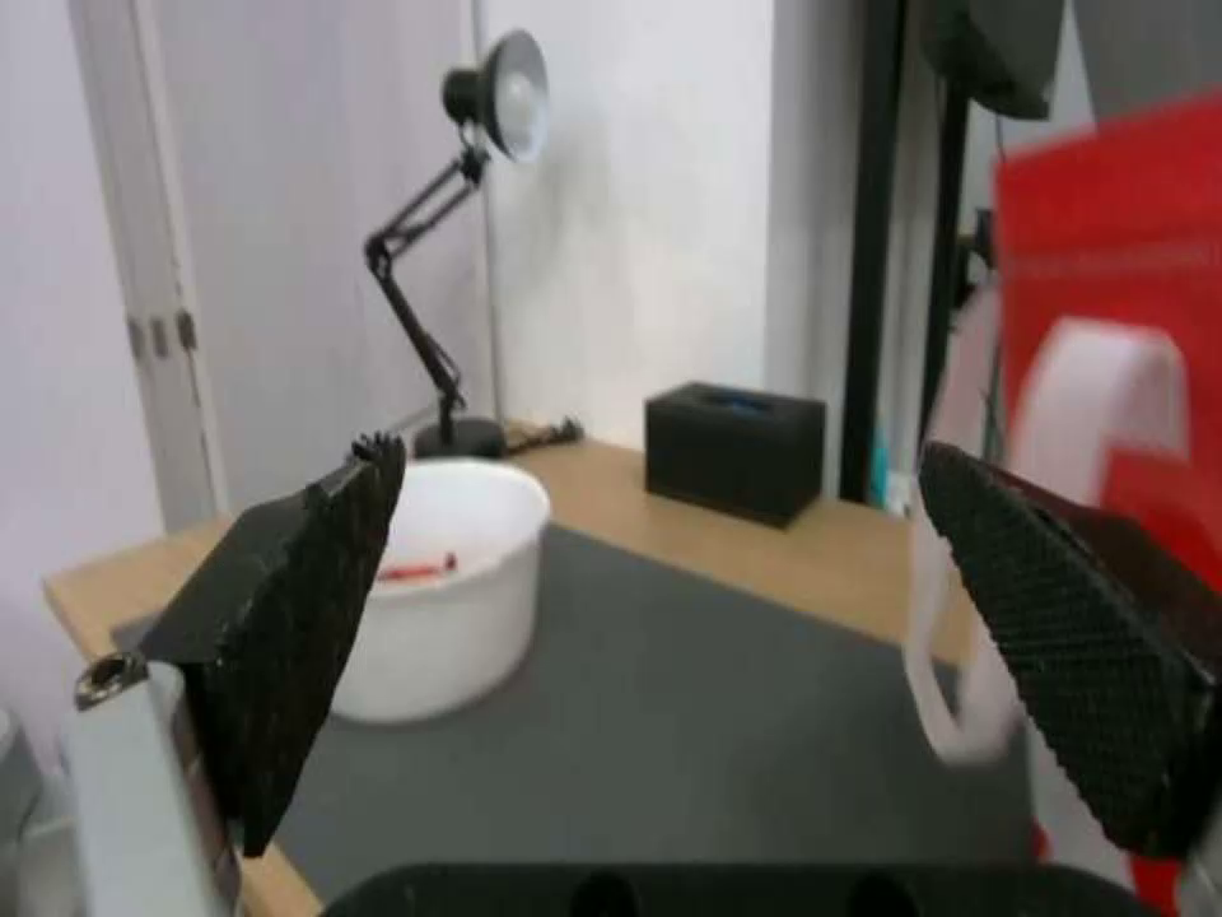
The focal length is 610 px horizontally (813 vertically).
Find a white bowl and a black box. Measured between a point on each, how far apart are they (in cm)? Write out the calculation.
White bowl: at (439, 638), depth ≈ 42.9 cm
Black box: at (732, 450), depth ≈ 74.0 cm
Gap across the image ≈ 28.5 cm
Depth gap = 74.0 − 42.9 = 31.1 cm
Straight-line distance = √(gap across the image² + depth gap²) = √(28.5² + 31.1²) = 42.2 cm
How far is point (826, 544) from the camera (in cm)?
69.0
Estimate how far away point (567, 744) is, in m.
0.450
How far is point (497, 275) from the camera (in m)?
1.112
